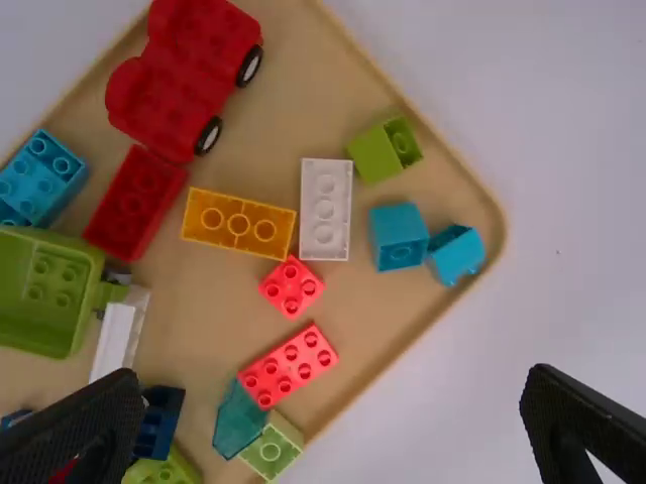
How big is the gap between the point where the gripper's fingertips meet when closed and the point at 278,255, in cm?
15.7

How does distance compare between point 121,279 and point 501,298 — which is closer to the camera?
point 121,279

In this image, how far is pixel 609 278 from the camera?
29.0 centimetres

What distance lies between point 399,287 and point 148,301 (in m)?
0.172

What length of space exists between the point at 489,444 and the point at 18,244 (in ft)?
1.128

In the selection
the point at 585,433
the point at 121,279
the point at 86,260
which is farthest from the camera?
the point at 121,279

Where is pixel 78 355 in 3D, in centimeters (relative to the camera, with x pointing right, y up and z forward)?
(-17.3, -7.5, 26.7)

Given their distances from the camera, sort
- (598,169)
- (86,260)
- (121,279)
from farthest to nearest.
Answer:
(598,169), (121,279), (86,260)

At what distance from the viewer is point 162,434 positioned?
0.245 meters

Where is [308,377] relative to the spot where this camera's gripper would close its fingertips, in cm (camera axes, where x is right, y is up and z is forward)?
(-1.6, -5.5, 17.3)

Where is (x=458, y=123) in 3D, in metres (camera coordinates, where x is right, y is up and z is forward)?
(0.086, 0.083, 0.266)

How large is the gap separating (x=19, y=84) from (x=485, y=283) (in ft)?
1.093

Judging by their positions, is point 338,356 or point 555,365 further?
point 555,365

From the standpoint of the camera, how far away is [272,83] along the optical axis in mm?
252

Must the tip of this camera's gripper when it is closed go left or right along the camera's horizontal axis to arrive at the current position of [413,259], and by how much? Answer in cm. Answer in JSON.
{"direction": "right", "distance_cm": 5.2}

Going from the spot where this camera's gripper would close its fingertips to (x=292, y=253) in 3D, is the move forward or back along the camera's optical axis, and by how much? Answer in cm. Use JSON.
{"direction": "forward", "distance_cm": 16.9}

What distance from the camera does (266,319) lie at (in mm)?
273

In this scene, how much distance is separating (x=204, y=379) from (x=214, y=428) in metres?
0.037

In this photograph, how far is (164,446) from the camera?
24.6 cm

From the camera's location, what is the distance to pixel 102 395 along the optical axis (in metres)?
0.079

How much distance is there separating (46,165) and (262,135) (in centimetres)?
12.9

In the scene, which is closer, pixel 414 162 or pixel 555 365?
pixel 414 162

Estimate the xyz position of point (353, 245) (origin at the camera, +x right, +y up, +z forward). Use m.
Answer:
(0.015, 0.000, 0.270)

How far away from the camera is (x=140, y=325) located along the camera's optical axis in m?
0.261

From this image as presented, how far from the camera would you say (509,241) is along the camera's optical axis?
280 millimetres

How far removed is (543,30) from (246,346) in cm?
29.5

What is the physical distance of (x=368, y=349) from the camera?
0.280 metres
